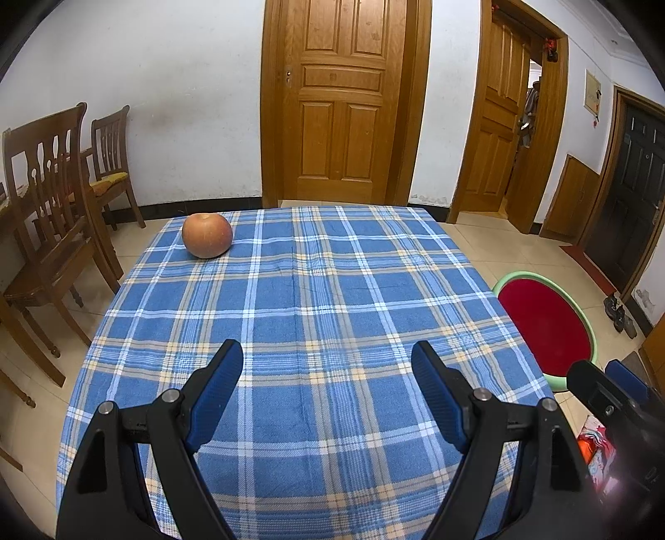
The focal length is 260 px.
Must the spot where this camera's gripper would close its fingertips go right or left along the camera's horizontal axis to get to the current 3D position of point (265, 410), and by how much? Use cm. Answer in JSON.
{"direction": "left", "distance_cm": 5.4}

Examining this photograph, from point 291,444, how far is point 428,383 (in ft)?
0.453

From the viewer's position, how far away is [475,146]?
1.389 meters

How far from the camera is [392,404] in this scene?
7.90 inches

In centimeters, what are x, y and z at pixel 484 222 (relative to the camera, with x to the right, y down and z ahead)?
(134.3, -46.0, 189.1)

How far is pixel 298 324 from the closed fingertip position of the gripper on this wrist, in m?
0.143

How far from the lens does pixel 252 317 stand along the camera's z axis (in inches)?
10.70

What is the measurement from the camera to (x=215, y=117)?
121.8cm

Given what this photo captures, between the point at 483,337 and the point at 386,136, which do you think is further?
the point at 386,136

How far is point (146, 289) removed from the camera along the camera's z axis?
29.1 cm

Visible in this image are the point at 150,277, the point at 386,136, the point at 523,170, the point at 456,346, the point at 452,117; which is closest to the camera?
the point at 456,346

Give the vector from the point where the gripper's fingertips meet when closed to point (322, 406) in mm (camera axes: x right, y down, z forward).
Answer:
(-6, 78, 67)

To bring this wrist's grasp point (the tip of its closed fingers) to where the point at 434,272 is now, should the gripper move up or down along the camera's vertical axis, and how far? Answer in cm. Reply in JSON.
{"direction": "up", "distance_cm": 3.9}

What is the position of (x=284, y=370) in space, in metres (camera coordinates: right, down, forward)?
(-0.042, 0.089, 0.224)

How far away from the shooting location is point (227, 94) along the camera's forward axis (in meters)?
1.135

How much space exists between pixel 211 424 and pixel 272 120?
5.327ft

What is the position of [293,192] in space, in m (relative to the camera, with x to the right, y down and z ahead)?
(-0.270, -0.611, 1.824)

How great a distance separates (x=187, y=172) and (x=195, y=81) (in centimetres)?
62.2

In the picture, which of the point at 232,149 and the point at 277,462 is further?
the point at 232,149

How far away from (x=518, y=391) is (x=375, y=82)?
5.880ft

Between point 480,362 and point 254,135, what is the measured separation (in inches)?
61.64

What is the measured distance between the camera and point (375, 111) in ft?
4.747

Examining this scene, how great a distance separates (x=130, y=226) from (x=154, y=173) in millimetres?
509

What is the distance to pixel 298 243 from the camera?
389mm

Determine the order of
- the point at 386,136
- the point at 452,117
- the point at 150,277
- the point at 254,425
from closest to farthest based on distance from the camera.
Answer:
the point at 254,425 → the point at 150,277 → the point at 452,117 → the point at 386,136

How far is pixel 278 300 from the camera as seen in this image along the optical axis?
0.295m

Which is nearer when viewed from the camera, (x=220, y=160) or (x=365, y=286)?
(x=365, y=286)
